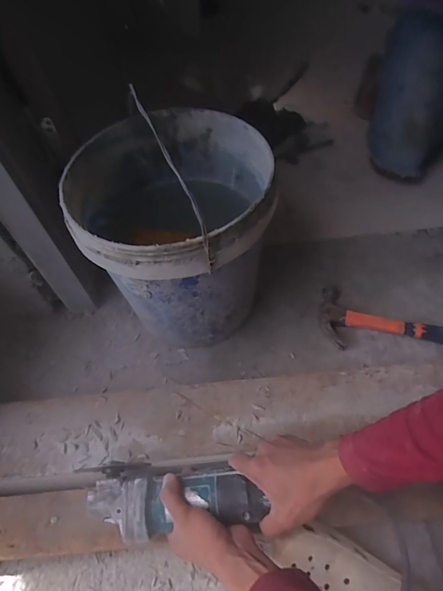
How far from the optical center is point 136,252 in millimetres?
430

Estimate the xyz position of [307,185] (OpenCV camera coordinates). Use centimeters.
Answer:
(21.9, -28.0, 91.5)

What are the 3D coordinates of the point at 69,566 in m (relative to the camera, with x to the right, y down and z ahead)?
(-0.211, 0.375, 0.499)

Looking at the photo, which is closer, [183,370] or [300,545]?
[300,545]

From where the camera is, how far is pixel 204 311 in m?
0.578

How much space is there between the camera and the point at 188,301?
543 millimetres

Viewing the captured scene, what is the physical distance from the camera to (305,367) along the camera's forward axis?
66.5 cm

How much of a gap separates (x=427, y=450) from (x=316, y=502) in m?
0.131

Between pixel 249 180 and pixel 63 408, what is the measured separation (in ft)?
1.571

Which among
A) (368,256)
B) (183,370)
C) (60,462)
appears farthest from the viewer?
(368,256)

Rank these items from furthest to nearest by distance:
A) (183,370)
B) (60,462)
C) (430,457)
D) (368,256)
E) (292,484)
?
1. (368,256)
2. (183,370)
3. (60,462)
4. (292,484)
5. (430,457)

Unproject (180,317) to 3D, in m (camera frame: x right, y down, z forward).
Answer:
(-0.066, 0.036, 0.586)

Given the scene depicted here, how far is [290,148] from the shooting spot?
3.373 feet

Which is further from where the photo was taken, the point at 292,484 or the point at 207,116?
the point at 207,116

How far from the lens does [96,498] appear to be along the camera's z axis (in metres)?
0.447

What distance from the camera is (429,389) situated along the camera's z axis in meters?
0.564

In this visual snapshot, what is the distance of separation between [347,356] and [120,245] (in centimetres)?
46.2

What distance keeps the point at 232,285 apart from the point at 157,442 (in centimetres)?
26.4

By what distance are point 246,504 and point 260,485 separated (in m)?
0.030

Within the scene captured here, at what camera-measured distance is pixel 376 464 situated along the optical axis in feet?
1.185

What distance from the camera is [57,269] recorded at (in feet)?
2.160

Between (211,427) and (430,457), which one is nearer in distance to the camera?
(430,457)

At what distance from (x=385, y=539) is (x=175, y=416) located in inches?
13.20
